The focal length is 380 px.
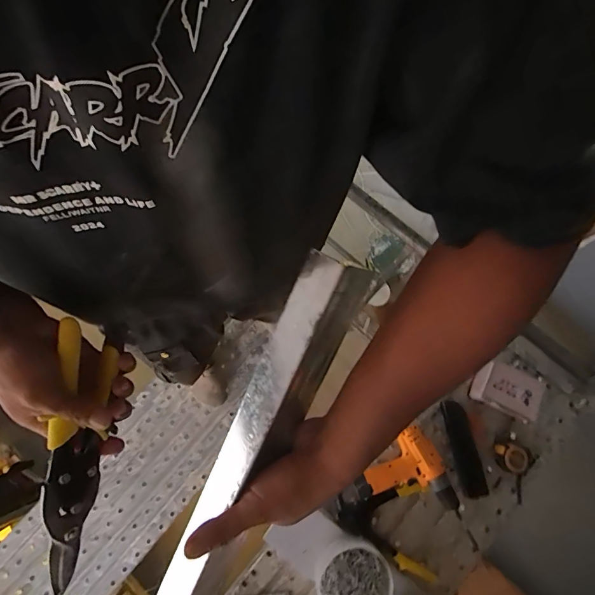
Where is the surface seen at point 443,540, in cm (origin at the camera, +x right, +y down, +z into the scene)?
(31.5, 52.4, 81.4)

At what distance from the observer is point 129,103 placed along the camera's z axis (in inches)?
7.11

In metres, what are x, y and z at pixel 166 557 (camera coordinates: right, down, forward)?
(-0.728, 1.451, 2.100)

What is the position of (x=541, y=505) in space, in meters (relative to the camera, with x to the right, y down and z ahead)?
(0.738, 0.627, 1.138)

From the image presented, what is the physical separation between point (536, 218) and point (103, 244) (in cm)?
29.4

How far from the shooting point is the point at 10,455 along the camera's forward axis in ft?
7.404

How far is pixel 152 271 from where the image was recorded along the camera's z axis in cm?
32.7

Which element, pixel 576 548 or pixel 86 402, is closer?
pixel 86 402

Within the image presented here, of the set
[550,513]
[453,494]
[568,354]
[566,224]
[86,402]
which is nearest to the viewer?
[566,224]

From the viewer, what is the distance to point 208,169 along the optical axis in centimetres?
24.4

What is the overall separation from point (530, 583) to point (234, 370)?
108.7 cm

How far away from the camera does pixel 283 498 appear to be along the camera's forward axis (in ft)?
0.960

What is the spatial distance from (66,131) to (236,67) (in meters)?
0.094

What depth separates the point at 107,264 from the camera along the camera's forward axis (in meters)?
0.317

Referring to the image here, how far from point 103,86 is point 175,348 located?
0.565 meters

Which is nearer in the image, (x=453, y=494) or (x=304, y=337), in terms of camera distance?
(x=304, y=337)

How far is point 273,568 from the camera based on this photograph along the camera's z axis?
32.86 inches

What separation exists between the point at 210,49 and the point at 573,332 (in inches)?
42.99

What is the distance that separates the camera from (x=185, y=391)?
133.8cm

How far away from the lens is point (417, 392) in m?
0.259

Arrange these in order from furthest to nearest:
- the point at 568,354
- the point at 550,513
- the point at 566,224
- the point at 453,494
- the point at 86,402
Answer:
the point at 550,513 → the point at 568,354 → the point at 453,494 → the point at 86,402 → the point at 566,224

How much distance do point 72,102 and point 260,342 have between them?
1.255 metres

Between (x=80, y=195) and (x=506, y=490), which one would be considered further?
(x=506, y=490)
